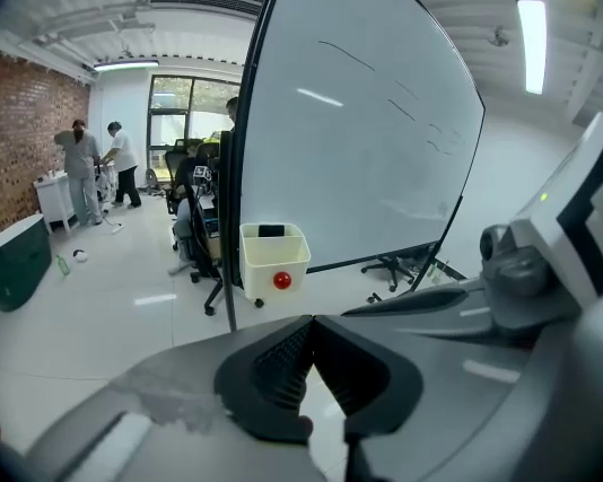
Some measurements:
### At which pixel can you see the red magnet, and how far away, in millimetres?
x=281, y=279, 343 millimetres

### Now determine: the spot at x=229, y=279 or the spot at x=299, y=90, which is farther from the camera?
the spot at x=229, y=279

